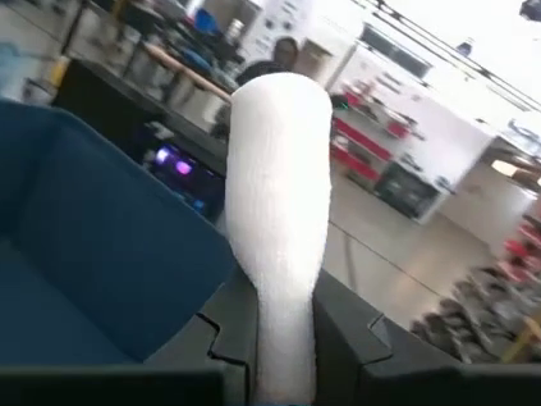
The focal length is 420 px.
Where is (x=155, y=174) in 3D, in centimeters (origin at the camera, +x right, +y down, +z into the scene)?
(-69.6, -16.9, 246.1)

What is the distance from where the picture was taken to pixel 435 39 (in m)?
4.419

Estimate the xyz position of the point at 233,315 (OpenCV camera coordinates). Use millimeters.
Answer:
(-7, 20, 73)

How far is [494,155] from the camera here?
183.68 inches

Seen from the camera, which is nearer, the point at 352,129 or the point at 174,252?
the point at 174,252

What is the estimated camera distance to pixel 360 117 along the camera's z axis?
478.5cm

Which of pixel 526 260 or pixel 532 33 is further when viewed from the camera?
pixel 532 33

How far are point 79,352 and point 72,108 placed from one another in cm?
232.8

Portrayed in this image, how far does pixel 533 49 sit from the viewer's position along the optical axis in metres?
4.258

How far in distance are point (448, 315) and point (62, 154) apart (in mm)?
3080

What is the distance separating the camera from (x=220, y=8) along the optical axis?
12.989 feet

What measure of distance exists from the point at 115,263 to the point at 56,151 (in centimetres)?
11.5

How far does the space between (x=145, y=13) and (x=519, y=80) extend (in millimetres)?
3689

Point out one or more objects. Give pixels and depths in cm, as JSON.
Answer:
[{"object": "white roll", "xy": [278, 250], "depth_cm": 9.1}]

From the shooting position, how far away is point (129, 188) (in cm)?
32.9

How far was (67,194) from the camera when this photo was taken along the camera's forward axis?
346 mm

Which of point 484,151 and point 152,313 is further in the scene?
point 484,151

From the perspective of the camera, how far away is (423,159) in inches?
187.59
